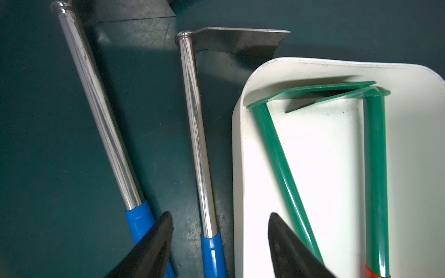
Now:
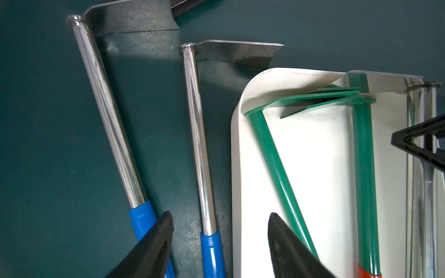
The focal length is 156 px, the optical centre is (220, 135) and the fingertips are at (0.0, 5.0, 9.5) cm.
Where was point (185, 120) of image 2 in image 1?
[182, 116]
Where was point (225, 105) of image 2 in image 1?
[226, 99]
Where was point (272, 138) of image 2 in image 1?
[276, 133]
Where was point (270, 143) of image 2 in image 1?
[274, 138]
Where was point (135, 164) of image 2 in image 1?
[130, 163]
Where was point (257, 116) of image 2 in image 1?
[261, 109]
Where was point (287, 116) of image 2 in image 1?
[292, 111]
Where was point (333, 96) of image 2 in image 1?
[343, 88]
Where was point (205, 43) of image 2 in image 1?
[203, 31]
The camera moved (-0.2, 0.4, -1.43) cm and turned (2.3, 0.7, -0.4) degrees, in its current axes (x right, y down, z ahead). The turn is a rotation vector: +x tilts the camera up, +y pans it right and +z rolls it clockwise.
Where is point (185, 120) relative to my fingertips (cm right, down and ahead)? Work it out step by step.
Same point in image 1: (182, 116)
Lens distortion: small
Corrected for the turn = (182, 116) rotated by (-2.3, -0.7, 0.4) degrees = (180, 122)
Parallax in x = 180 - 185 = -5 px, too small to triangulate
Depth ≈ 22.9 cm
Right of the camera ≈ -5.2 cm
Down from the camera ≈ -2.0 cm
From the fingertips = (right, down, depth) - fingertips = (-5.2, -2.0, 22.9) - (0.0, 5.0, 9.5) = (-5.2, -7.0, 13.4) cm
Between the fingers? no
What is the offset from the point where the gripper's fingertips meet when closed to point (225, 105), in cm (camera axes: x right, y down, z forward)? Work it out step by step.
Same point in image 1: (226, 99)
Lens distortion: small
Corrected for the turn = (226, 99) rotated by (-2.3, -0.7, 0.4) degrees = (224, 106)
Parallax in x = 224 - 225 = -1 px, too small to triangulate
Depth ≈ 23.8 cm
Right of the camera ≈ 0.8 cm
Down from the camera ≈ -4.4 cm
From the fingertips = (right, down, depth) - fingertips = (0.8, -4.4, 23.8) - (0.0, 5.0, 9.5) = (0.8, -9.4, 14.3) cm
Between the fingers? no
